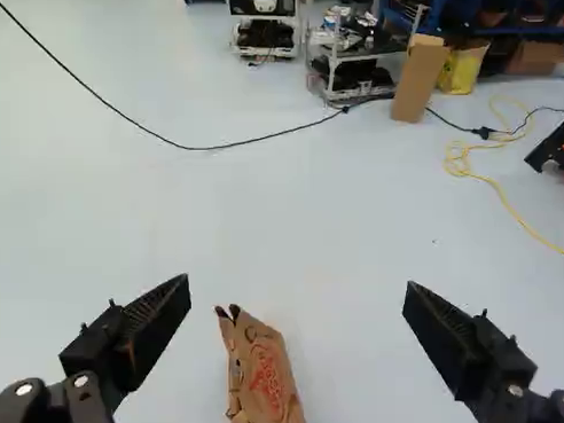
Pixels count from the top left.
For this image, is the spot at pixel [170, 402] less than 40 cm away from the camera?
no
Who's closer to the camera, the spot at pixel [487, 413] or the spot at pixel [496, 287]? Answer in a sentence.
The spot at pixel [487, 413] and the spot at pixel [496, 287] differ in depth, and the closer of them is the spot at pixel [487, 413].
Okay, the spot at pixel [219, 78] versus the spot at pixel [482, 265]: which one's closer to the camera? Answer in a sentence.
For the spot at pixel [219, 78] versus the spot at pixel [482, 265], closer to the camera is the spot at pixel [482, 265].
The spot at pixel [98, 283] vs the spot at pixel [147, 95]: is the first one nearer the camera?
yes
